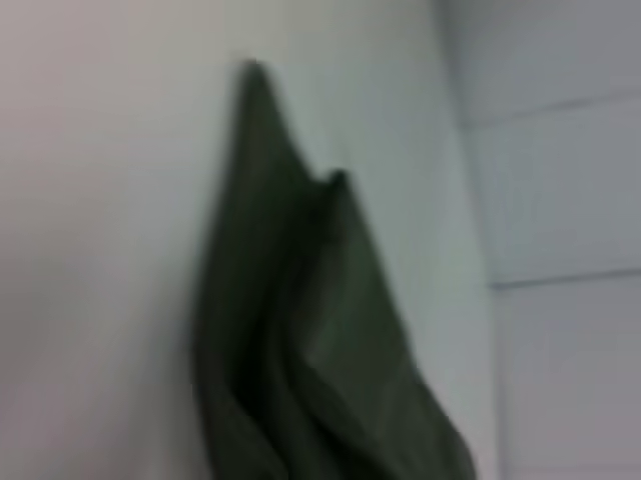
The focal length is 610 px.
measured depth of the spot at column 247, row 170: 250 millimeters
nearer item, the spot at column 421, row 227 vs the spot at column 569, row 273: the spot at column 421, row 227
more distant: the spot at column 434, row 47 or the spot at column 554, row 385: the spot at column 554, row 385
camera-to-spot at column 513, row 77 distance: 931 millimeters
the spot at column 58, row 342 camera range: 147 millimeters
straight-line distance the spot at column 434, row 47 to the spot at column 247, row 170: 647 millimeters
